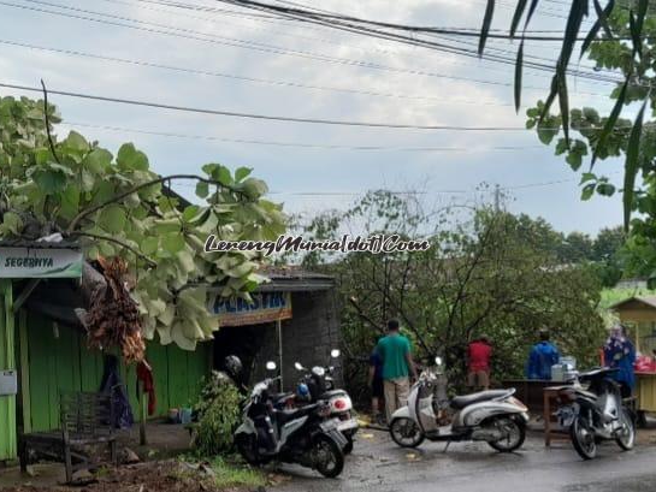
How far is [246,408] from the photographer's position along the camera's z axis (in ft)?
37.6

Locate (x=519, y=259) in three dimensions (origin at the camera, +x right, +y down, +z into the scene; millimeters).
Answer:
(3648, 253, 17059)

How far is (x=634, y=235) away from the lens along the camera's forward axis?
1242 cm

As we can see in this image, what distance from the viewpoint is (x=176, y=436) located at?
13.5 metres

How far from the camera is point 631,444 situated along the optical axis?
42.0 ft

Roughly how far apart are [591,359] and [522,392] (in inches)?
126

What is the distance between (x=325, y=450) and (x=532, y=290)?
746 centimetres

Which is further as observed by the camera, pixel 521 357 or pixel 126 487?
pixel 521 357

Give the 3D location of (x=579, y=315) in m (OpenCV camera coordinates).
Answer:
(4.79, 1.33, 17.04)

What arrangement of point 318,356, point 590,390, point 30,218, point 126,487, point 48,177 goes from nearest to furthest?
point 48,177, point 30,218, point 126,487, point 590,390, point 318,356

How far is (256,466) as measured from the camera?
1136cm

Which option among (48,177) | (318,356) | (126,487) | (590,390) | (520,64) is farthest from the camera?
(318,356)

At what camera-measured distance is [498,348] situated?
17.1 m

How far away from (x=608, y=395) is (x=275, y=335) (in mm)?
5923

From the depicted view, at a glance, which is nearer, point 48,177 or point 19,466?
point 48,177

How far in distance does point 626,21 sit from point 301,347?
26.9ft

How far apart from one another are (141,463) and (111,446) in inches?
23.3

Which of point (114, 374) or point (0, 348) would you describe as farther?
point (114, 374)

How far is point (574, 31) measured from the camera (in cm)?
292

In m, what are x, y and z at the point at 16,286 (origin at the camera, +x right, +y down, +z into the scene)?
(-4.03, 0.53, 11.49)

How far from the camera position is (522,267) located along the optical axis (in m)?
17.0

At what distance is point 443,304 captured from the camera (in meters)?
17.3

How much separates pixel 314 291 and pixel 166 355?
112 inches
